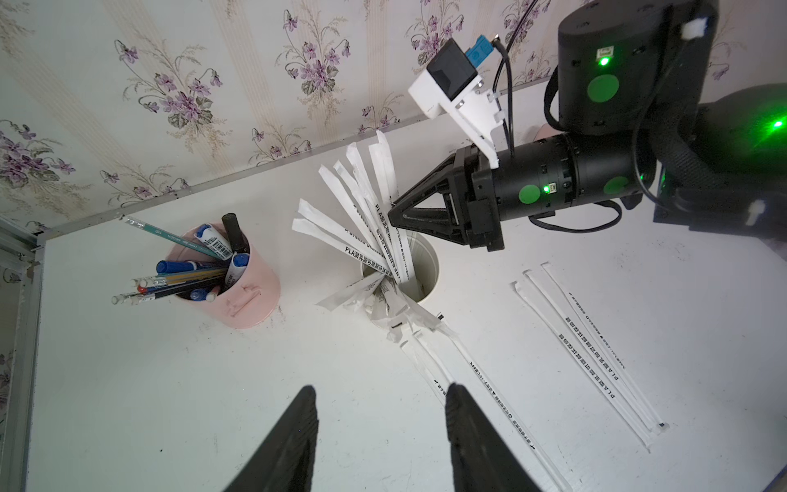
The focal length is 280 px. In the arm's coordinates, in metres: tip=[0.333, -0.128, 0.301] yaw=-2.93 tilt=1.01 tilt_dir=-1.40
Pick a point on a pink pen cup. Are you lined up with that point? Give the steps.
Pink pen cup: at (244, 304)
Going straight down, the gripper lands at: (375, 414)
Error right in the image ~ -0.160 m
Error up in the image ~ 0.105 m
Image right, in the arm's axes = (cos(yaw), sin(yaw)) = (cos(-2.93), sin(-2.93)) = (-0.978, -0.210)
Image up, in the arm's axes = (-sin(yaw), cos(yaw)) = (0.210, -0.978)
Move = error right * image right + error up * image up = -0.160 * (-0.978, -0.210) + 0.105 * (0.210, -0.978) = (0.179, -0.069) m
Target = tip + move = (0.333, -0.128) + (0.179, -0.069) = (0.512, -0.197) m
Distance to move = sqrt(0.179**2 + (-0.069)**2) = 0.192 m
Lined up (within 0.02 m)? 0.192 >= 0.02, so no
